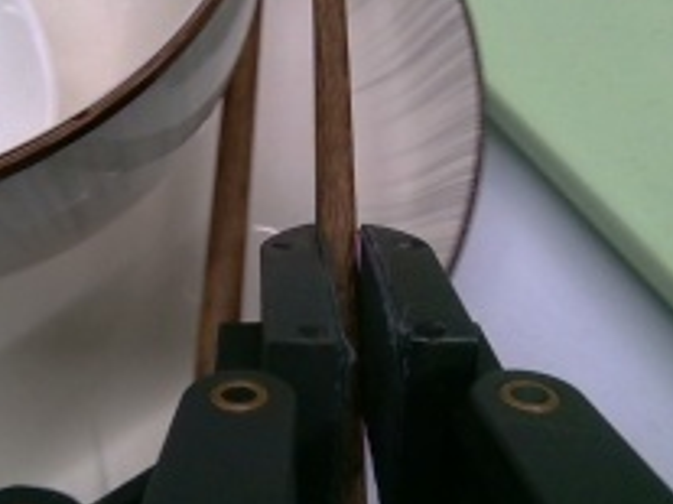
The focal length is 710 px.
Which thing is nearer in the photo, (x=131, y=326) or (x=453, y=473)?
(x=453, y=473)

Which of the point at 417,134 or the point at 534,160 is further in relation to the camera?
the point at 534,160

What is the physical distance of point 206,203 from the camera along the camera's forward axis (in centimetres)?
14.8

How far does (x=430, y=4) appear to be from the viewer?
0.145 meters

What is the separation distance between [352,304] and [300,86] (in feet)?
0.242

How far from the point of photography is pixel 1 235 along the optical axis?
3.31 inches

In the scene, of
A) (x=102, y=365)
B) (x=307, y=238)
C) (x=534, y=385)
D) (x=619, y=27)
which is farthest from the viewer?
(x=619, y=27)

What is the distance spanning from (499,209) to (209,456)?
0.372 feet

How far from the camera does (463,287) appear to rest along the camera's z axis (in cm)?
15.3

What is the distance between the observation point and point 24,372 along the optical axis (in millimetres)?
131

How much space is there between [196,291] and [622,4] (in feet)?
0.423

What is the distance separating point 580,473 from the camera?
62mm

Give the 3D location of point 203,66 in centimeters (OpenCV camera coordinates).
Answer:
(-1.7, -2.3, 8.8)

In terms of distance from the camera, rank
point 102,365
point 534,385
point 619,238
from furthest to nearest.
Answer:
1. point 619,238
2. point 102,365
3. point 534,385

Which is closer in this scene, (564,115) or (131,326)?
(131,326)

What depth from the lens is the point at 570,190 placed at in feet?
0.536

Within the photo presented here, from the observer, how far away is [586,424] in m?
0.069

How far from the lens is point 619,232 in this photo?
0.528 ft

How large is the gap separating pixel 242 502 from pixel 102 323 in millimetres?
89

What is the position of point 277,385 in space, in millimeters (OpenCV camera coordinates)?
(-6, 14, 72)

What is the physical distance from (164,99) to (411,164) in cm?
6.5

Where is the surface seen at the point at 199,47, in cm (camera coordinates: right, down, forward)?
(-1.6, -2.4, 8.3)
